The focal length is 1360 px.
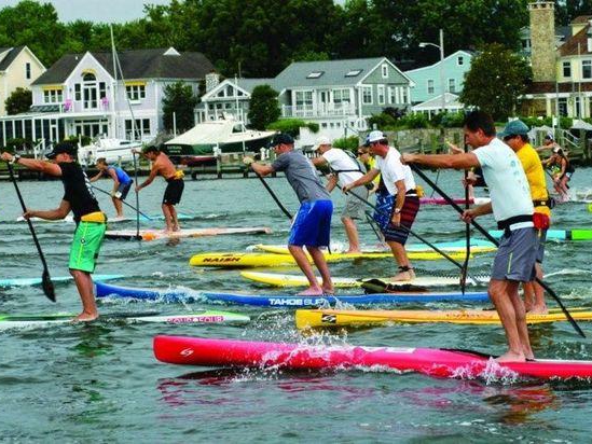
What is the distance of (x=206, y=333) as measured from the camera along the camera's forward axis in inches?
592

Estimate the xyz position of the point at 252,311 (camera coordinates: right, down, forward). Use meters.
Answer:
(-0.53, 1.10, 16.59)

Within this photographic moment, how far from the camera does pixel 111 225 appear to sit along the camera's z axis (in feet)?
112

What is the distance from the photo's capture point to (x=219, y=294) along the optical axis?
17.4 meters

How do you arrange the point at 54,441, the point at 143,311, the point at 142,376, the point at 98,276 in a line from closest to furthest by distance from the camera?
the point at 54,441
the point at 142,376
the point at 143,311
the point at 98,276

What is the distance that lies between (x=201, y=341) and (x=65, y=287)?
7.65 metres

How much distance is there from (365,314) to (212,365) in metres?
2.73

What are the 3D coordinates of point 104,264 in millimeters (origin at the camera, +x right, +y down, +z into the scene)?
(-3426, 760, 24196)

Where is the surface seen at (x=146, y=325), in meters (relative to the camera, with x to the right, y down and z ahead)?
(-1.73, 1.20, 15.66)

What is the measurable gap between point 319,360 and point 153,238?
15.6 metres

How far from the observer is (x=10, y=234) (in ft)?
111

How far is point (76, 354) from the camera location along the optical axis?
14.1 metres

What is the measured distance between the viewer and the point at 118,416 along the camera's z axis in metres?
11.5

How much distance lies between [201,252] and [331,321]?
1057cm

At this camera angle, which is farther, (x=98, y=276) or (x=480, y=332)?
(x=98, y=276)

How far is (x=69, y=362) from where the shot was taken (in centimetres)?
1370

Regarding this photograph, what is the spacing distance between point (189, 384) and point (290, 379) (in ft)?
3.07

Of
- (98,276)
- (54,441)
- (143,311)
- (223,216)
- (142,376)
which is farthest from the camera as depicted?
(223,216)

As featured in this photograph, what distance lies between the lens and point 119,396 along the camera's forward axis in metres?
12.2

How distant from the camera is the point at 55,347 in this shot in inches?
570

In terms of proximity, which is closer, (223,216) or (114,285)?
(114,285)

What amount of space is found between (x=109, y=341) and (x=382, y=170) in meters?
5.04

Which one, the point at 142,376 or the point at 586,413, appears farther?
the point at 142,376
